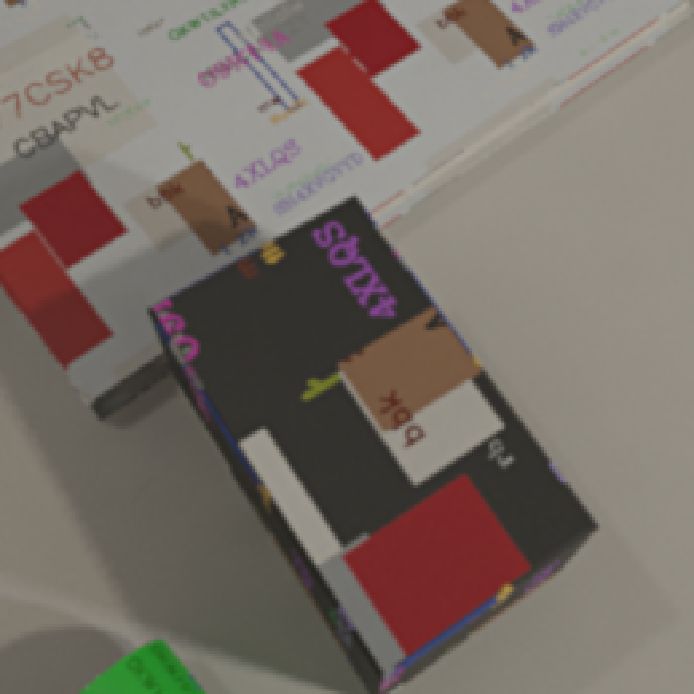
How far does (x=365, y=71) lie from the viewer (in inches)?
8.79

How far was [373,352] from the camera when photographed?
6.72 inches

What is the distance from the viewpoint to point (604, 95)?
0.767 ft

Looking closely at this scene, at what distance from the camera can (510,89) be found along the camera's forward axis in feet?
0.73

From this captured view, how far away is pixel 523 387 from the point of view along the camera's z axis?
0.21 meters

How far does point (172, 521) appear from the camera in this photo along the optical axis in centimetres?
20.1

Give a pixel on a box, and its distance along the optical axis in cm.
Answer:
[368,443], 16.5 cm

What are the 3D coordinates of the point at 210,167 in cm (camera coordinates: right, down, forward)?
(-2.6, -3.4, 21.5)

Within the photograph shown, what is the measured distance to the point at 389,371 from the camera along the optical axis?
6.67 inches

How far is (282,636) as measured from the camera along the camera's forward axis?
0.19 metres
